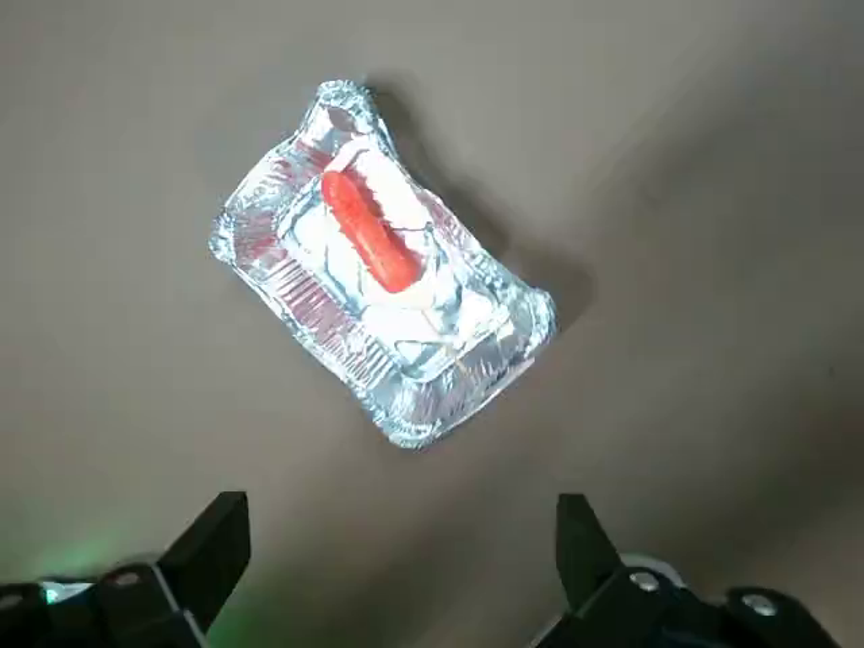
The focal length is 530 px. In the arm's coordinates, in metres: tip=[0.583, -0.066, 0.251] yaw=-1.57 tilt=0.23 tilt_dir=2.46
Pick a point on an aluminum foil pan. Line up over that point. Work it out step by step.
Aluminum foil pan: at (385, 326)
Going straight down, the gripper lands at: (475, 302)
Error right in the picture ≈ -0.071 m
Error up in the picture ≈ -0.023 m
Picture right, in the arm's axes = (cos(yaw), sin(yaw)) = (cos(-1.57), sin(-1.57)) = (0.001, -1.000)
Picture up, in the arm's axes = (-sin(yaw), cos(yaw)) = (1.000, 0.001)
Move = error right × picture right + error up × picture up = -0.071 × (0.001, -1.000) + (-0.023) × (1.000, 0.001) = (-0.023, 0.071) m
New position = tip + move = (0.583, -0.066) + (-0.023, 0.071) = (0.560, 0.005) m
Length of the move = √((-0.023)² + 0.071²) = 0.075 m
Lined up before the move (within 0.02 m)? 0.075 ≥ 0.02, so no
